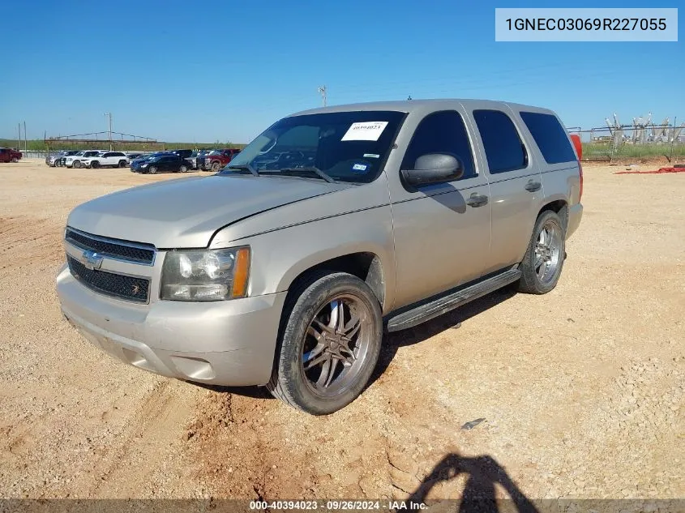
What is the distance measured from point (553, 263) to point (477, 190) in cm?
207

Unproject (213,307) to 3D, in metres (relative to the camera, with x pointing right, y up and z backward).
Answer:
(-0.66, -0.26, -2.74)

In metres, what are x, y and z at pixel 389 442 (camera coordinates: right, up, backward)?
(0.27, -1.07, -3.05)

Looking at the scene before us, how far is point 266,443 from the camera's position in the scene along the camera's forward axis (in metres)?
3.06

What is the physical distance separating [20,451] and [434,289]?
9.32 ft

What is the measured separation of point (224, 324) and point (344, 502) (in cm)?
106

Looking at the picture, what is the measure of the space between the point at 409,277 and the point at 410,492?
1.49 m

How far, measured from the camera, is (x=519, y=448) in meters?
2.96

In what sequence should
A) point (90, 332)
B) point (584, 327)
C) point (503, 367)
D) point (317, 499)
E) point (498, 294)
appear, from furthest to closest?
point (498, 294), point (584, 327), point (503, 367), point (90, 332), point (317, 499)

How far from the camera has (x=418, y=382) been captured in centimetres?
375

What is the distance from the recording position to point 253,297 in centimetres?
280

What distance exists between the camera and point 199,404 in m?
3.49

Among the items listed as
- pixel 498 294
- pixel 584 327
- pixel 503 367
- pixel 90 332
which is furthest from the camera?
pixel 498 294

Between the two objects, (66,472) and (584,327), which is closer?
(66,472)

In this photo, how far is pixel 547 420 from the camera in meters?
3.24

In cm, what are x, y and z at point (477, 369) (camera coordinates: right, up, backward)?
(100, -84, -393)

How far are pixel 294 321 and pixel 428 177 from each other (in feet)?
4.52

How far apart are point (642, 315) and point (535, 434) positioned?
103 inches

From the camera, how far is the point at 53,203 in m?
14.0

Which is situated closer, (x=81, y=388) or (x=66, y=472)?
(x=66, y=472)

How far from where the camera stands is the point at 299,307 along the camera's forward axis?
3.01 meters

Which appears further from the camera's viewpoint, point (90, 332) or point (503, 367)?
point (503, 367)

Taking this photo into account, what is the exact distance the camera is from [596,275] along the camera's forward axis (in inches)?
253
